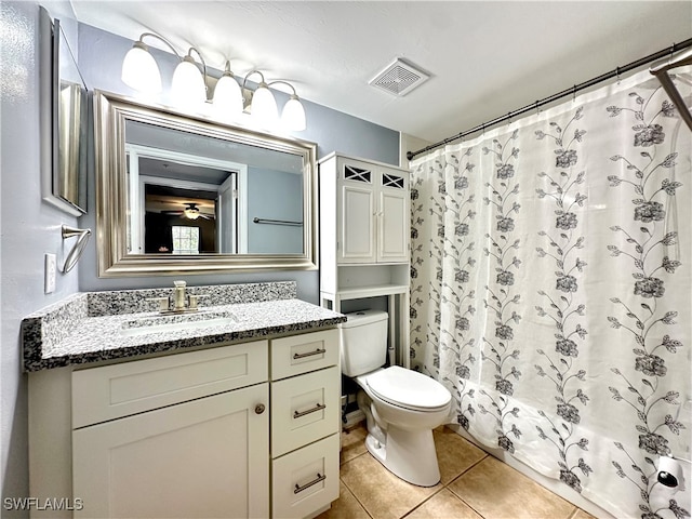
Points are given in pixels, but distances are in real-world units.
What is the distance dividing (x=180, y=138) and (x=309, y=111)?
74cm

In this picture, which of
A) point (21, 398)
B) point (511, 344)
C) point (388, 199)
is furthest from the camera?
point (388, 199)

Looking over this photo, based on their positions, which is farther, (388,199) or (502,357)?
(388,199)

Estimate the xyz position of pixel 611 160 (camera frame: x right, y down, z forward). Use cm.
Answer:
(111, -41, 113)

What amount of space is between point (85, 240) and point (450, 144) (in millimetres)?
1949

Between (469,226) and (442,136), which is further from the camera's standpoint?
(442,136)

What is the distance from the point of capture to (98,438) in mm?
739

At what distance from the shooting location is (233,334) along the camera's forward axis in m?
0.89

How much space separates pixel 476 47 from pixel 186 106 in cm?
136

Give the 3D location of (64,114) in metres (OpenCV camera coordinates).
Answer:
(-0.89, -0.46, 0.86)

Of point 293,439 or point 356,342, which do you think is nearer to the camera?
point 293,439

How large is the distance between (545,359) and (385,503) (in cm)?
101

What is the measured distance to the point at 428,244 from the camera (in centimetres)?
192

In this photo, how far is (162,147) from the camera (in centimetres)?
126

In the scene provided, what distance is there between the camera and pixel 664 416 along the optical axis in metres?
1.01

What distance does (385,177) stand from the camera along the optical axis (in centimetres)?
174

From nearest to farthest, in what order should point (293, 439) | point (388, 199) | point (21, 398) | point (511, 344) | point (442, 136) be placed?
1. point (21, 398)
2. point (293, 439)
3. point (511, 344)
4. point (388, 199)
5. point (442, 136)

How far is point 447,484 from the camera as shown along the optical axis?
53.0 inches

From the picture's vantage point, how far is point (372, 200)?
1683 millimetres

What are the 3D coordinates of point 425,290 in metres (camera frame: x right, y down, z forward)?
(0.58, 0.22, 1.96)

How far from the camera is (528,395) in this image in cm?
138

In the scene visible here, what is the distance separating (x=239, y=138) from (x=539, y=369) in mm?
1923

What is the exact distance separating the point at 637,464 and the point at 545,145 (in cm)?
140
